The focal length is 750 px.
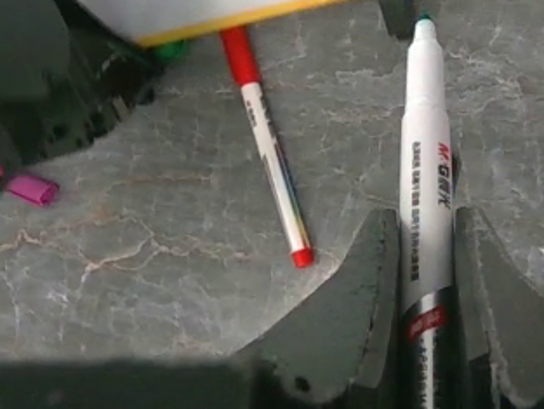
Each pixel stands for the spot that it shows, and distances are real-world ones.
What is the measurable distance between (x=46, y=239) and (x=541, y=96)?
0.277 m

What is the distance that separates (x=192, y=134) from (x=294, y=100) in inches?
2.36

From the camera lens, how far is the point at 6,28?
1.003 feet

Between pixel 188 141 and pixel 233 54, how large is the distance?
5.3 centimetres

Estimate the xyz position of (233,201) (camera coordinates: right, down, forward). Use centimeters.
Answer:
(-1.8, -0.2, 40.6)

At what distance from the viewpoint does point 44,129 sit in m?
0.343

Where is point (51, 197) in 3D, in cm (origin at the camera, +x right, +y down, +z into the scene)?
(-11.6, -0.5, 44.5)

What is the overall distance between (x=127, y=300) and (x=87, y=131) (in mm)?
112

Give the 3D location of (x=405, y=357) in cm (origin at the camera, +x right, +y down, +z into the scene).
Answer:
(2.0, 2.3, 11.2)

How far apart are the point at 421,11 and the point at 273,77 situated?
87mm

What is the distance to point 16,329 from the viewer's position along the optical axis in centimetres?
44.4

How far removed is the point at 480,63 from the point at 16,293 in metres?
0.277

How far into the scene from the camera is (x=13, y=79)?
0.308m

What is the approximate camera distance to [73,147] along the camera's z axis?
349 millimetres

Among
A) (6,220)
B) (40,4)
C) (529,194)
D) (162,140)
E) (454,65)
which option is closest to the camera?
(40,4)

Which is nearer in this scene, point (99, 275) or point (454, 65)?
point (454, 65)

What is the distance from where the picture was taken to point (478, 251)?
0.113 m

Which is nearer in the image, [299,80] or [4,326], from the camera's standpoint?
[299,80]

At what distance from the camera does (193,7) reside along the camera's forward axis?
400 mm

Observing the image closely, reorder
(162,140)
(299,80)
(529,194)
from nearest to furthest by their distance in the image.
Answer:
(529,194) → (299,80) → (162,140)

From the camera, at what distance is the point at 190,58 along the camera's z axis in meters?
0.429

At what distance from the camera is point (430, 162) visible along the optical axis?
143 mm
